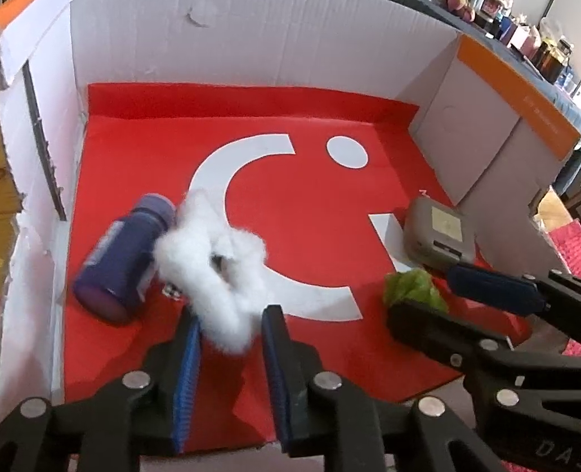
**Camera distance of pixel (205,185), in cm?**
About 18.7 cm.

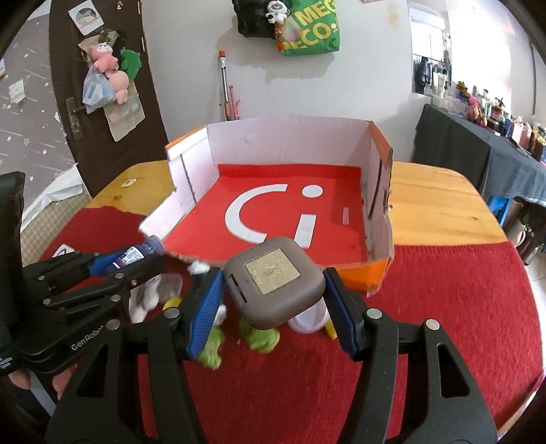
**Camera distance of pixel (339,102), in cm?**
About 106.3 cm.

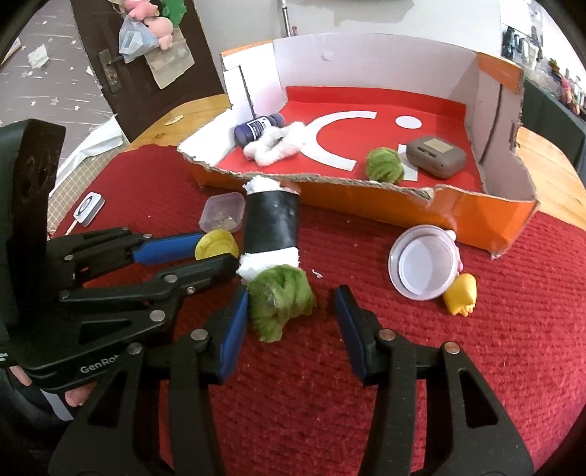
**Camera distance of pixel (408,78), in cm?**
About 20.3 cm.

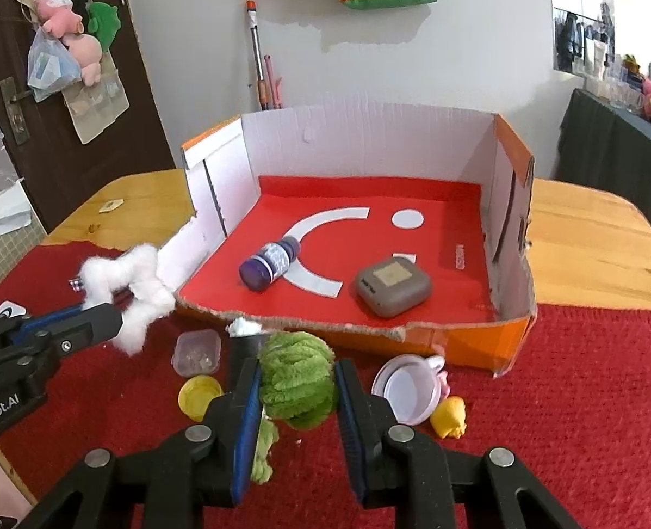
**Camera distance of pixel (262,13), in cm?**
About 102.3 cm.

